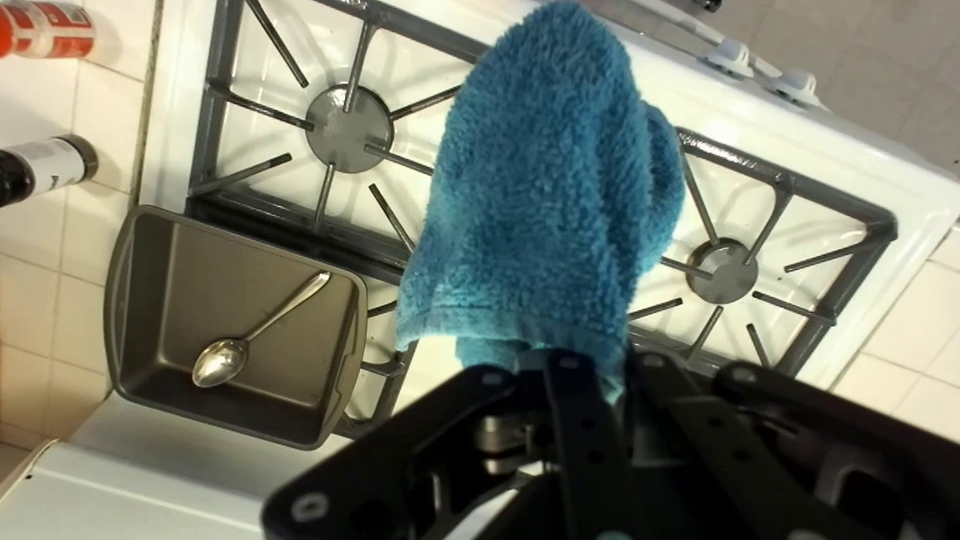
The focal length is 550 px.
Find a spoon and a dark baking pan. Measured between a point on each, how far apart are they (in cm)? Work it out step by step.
Spoon: pixel (221, 361), depth ≈ 57.5 cm
Dark baking pan: pixel (198, 280), depth ≈ 55.4 cm
Gap across the image ≈ 8.6 cm
Depth gap = 57.5 - 55.4 = 2.1 cm
Distance = sqrt(gap across the image^2 + depth gap^2) = sqrt(8.6^2 + 2.1^2) = 8.9 cm
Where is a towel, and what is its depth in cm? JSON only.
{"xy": [555, 205], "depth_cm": 13.6}
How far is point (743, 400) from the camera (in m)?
0.115
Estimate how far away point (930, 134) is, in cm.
142.2
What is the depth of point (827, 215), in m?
0.551
